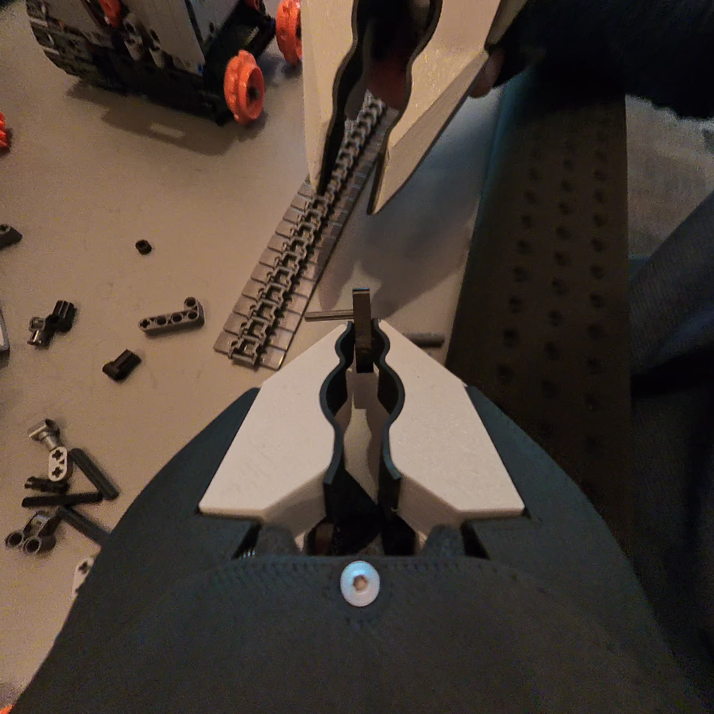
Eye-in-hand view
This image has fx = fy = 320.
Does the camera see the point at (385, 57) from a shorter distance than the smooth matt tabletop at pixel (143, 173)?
yes
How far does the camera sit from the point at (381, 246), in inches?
roughly 8.5 inches
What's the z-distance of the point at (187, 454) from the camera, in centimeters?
roughly 7.5 centimeters
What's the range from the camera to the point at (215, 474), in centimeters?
roughly 7.0 centimeters
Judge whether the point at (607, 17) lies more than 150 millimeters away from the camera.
yes
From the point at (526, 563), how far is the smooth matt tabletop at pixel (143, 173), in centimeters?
roughly 28.8 centimeters
